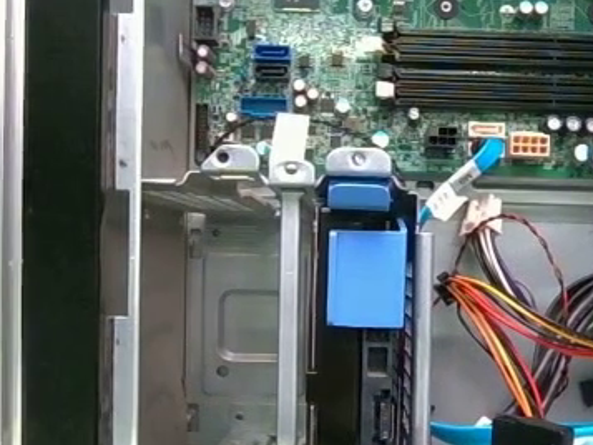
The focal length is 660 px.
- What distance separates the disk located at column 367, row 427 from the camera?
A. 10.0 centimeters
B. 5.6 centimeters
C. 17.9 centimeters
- C
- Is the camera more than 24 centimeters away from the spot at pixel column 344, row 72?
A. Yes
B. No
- A
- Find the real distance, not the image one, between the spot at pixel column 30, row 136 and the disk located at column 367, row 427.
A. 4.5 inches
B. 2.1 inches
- A
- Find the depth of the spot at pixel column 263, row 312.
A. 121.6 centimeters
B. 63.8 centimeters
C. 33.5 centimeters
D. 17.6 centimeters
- C
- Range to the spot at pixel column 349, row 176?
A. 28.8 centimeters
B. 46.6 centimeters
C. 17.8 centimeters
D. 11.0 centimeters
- C
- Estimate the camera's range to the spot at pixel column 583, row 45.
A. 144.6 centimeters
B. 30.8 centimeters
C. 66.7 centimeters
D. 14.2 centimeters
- B
